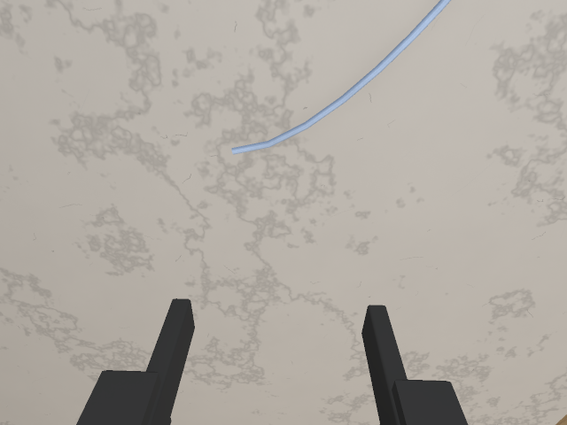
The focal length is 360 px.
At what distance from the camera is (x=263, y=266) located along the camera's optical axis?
285 mm

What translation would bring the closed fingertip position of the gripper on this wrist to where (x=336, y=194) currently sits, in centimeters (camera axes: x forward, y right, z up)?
(9.9, 3.9, 5.6)

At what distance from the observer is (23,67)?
209 mm

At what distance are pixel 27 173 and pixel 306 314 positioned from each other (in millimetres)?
238

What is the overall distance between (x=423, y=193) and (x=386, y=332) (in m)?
0.141

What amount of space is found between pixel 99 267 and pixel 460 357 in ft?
1.096

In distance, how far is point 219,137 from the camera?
22.8 centimetres

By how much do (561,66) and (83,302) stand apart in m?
0.385

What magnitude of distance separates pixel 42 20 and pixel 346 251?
239 mm

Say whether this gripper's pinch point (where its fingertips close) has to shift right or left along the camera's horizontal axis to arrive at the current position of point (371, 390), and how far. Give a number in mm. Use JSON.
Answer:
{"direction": "right", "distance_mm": 93}

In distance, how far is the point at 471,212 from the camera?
0.830 ft

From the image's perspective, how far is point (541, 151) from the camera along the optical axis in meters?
0.228

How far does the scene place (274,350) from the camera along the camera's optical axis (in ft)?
1.113

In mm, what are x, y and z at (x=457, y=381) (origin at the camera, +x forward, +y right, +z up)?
(357, 175, -170)

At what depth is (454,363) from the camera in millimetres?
343

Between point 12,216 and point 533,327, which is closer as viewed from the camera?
point 12,216

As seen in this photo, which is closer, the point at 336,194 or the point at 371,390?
the point at 336,194

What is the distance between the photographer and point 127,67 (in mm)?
207

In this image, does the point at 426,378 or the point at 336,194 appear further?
the point at 426,378

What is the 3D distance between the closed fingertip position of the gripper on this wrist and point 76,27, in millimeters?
190

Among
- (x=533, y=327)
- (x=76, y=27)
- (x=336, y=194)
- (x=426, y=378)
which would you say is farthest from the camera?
(x=426, y=378)

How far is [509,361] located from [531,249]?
0.138 metres

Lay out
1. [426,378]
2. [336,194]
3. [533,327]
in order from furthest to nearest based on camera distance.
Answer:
[426,378], [533,327], [336,194]

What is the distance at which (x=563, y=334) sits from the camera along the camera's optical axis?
0.317m

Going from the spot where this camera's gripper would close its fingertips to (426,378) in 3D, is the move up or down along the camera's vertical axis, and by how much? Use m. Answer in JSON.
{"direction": "down", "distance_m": 0.124}

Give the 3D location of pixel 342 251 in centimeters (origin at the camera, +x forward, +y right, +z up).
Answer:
(27.4, 4.5, -3.0)

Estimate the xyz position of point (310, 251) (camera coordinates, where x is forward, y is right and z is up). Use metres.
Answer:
(0.275, 0.021, -0.030)
